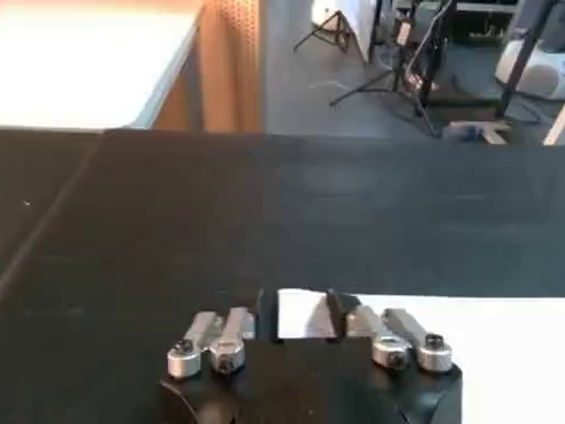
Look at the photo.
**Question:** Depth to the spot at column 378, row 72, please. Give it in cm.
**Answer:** Looks like 286.0 centimeters.

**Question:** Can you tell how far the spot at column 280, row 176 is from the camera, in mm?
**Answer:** Roughly 340 millimeters.

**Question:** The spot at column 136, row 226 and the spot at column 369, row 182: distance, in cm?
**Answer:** About 19.9 centimeters apart.

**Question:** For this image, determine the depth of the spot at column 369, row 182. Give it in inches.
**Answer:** The camera is 13.3 inches from the spot at column 369, row 182.

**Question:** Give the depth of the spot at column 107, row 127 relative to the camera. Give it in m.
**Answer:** About 0.402 meters from the camera.

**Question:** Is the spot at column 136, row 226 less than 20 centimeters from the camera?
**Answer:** No.

